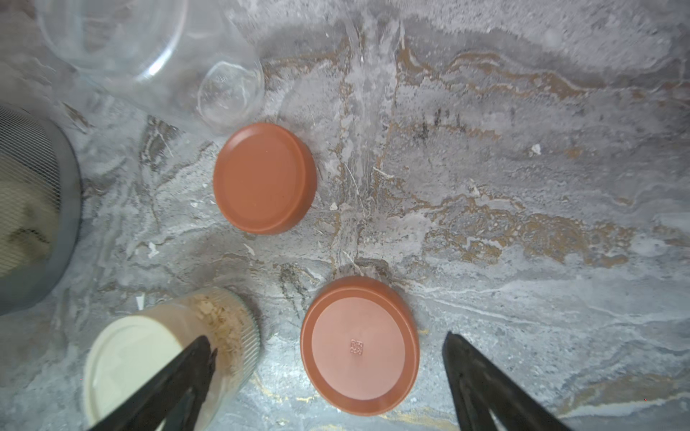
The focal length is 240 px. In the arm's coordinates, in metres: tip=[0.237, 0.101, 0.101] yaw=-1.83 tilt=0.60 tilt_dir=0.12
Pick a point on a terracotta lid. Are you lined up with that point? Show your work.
Terracotta lid: at (358, 340)
Spot straight below the gripper: (359, 301)
Error right in the image ≈ -0.001 m
Error up in the image ≈ -0.025 m
Image right, in the arm's axes = (cos(yaw), sin(yaw)) = (cos(-1.83), sin(-1.83)) = (-0.256, -0.967)
Image up, in the arm's axes = (-sin(yaw), cos(yaw)) = (0.967, -0.256)
Move = error right × image right + error up × image up = -0.001 × (-0.256, -0.967) + (-0.025) × (0.967, -0.256) = (-0.024, 0.007) m
New position = tip + move = (0.237, 0.101) + (-0.024, 0.007) = (0.213, 0.108) m
Distance to move = √((-0.024)² + 0.007²) = 0.025 m
Lined up (within 0.02 m)? 0.025 ≥ 0.02, so no
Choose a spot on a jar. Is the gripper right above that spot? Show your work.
Jar: at (166, 54)
Spot straight below the gripper: (359, 301)
Error right in the image ≈ -0.091 m
Error up in the image ≈ 0.131 m
Image right, in the arm's axes = (cos(yaw), sin(yaw)) = (cos(-1.83), sin(-1.83)) = (-0.256, -0.967)
Image up, in the arm's axes = (-sin(yaw), cos(yaw)) = (0.967, -0.256)
Move = error right × image right + error up × image up = -0.091 × (-0.256, -0.967) + 0.131 × (0.967, -0.256) = (0.150, 0.054) m
New position = tip + move = (0.237, 0.101) + (0.150, 0.054) = (0.387, 0.155) m
Distance to move = √(0.150² + 0.054²) = 0.159 m
Lined up (within 0.02 m)? 0.159 ≥ 0.02, so no
